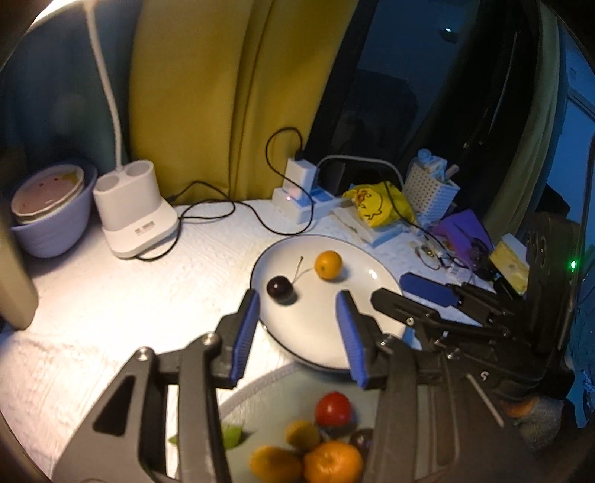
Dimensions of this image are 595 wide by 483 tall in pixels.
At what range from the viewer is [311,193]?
0.390 meters

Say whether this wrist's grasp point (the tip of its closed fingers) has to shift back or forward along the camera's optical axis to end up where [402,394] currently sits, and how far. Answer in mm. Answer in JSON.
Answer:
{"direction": "back", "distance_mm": 82}

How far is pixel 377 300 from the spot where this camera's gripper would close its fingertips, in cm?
6.7

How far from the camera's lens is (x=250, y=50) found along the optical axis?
0.655 feet

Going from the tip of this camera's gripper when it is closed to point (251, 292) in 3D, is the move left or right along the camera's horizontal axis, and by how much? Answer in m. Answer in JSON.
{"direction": "left", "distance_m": 0.022}

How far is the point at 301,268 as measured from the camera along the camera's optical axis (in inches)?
10.72

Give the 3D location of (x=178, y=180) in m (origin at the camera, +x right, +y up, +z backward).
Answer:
(-0.174, 0.087, -0.297)

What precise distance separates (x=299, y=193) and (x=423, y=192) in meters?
0.276

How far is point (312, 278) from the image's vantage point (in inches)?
10.51

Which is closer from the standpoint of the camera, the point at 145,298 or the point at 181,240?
the point at 145,298

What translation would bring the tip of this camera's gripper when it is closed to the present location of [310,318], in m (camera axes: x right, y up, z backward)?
(0.015, -0.047, -0.094)

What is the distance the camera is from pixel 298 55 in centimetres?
21.6

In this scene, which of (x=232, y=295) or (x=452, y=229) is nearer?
(x=232, y=295)

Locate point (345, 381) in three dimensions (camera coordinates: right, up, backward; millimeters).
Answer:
(46, -132, -179)

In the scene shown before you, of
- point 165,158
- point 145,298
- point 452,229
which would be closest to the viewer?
point 145,298

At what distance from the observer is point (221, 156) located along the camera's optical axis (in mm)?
297

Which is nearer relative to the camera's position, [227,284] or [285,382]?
[285,382]

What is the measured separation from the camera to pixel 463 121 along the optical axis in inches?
27.19

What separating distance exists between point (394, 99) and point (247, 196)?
0.443m

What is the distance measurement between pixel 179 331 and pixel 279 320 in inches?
3.87

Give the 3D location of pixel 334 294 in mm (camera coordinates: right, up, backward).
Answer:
(45, -63, -258)

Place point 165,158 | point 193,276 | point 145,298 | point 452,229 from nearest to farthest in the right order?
point 145,298, point 193,276, point 165,158, point 452,229

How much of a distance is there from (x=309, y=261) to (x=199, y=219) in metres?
0.168

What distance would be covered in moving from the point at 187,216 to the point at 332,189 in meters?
0.247

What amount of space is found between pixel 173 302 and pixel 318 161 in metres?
0.374

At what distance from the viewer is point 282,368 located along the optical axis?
18.0 centimetres

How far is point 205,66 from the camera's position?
0.602 ft
